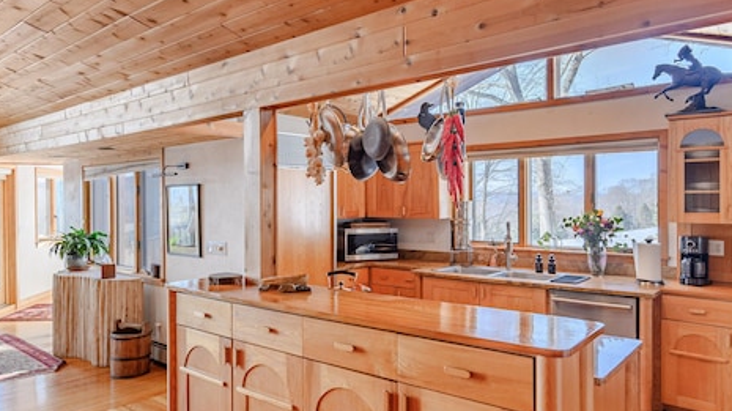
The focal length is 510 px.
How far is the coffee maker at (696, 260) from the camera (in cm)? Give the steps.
Edges: (694, 235), (694, 285)
True size ≈ 36.8 cm
Apparent size = 285 − 235 = 50 px
Depth = focal length × true size ÷ apparent size = 510 × 36.8 ÷ 50 = 375.4 cm
